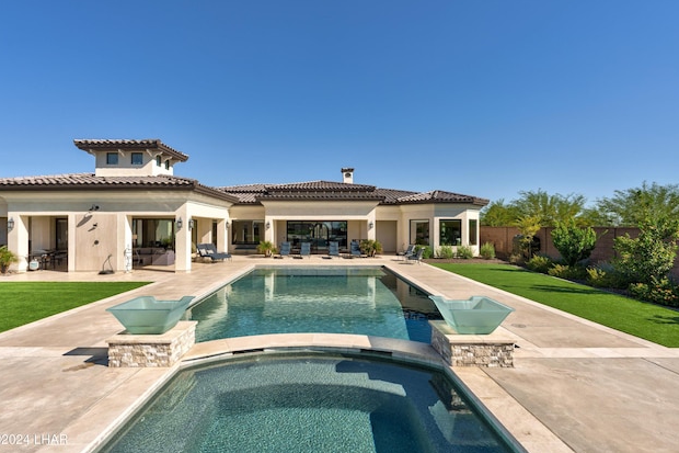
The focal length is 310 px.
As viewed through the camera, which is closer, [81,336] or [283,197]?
[81,336]

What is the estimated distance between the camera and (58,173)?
21.5 meters

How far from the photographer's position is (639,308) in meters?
9.53

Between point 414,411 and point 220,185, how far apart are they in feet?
102

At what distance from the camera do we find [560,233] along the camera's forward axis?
639 inches

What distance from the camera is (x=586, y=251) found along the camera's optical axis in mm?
15679

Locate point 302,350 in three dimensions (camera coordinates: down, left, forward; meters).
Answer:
(2.54, 0.75, 6.35)

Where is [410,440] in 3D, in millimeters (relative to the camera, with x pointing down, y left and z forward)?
(2701, -893, 3911)

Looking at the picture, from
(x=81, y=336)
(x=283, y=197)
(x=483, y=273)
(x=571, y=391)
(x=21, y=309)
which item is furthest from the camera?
(x=283, y=197)

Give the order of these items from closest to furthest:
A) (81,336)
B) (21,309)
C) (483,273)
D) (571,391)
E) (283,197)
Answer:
(571,391) < (81,336) < (21,309) < (483,273) < (283,197)

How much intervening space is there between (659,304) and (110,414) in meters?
14.9

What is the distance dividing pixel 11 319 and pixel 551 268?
72.1 feet

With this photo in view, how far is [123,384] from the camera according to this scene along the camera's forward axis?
4780 mm

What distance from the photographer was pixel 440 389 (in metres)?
5.05

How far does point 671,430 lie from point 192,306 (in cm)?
1074

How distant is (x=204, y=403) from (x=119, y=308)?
2.35 metres

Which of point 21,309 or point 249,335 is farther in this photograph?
point 21,309

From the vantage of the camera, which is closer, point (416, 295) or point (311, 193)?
point (416, 295)

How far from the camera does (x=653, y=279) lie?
11.0m

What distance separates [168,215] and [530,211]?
36418mm

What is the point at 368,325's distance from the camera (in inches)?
333

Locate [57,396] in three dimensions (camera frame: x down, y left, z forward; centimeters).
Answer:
(240, 399, 439)

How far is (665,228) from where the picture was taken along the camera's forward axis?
11.1 m
